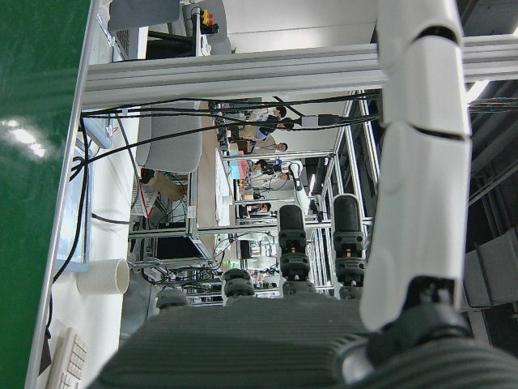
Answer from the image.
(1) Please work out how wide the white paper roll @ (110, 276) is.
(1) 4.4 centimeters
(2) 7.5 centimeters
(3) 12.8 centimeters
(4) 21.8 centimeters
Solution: (2) 7.5 centimeters
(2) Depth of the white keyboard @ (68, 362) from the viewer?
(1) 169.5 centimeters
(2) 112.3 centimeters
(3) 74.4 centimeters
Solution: (3) 74.4 centimeters
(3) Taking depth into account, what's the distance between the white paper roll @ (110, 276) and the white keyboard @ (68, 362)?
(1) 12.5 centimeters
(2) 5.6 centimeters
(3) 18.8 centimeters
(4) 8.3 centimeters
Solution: (3) 18.8 centimeters
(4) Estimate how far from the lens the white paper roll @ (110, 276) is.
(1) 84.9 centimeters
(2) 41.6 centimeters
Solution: (1) 84.9 centimeters
